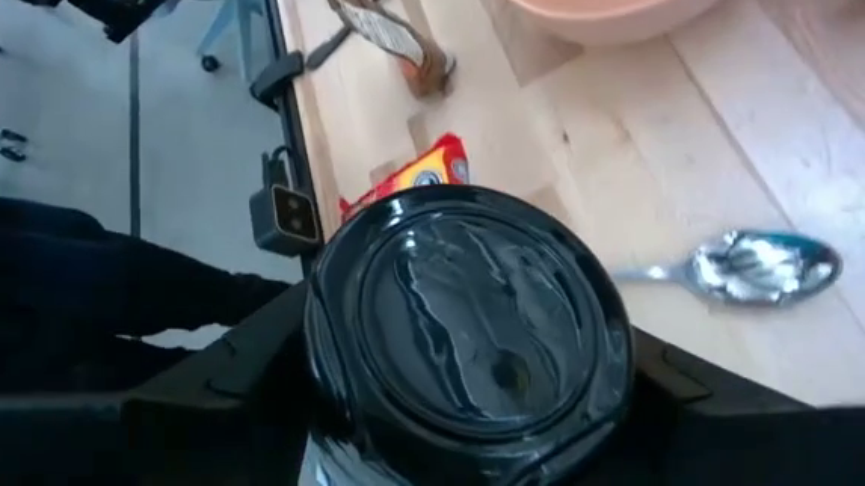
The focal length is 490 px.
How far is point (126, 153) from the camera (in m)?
2.26
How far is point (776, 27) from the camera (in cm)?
26.5
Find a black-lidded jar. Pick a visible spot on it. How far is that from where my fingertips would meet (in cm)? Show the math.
Where the fingertips would meet: pixel (429, 300), depth ≈ 10.9 cm
Black-lidded jar: pixel (470, 340), depth ≈ 6.0 cm
Forward = object depth - fingertip depth = 6.0 - 10.9 = -4.9 cm
Right of the fingertips ≈ 0.0 cm
Down from the fingertips ≈ -0.3 cm
Straight-line distance = √(forward² + right² + down²) = √((-4.9)² + 0.0² + (-0.3)²) = 4.9 cm
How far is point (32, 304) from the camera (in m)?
0.67
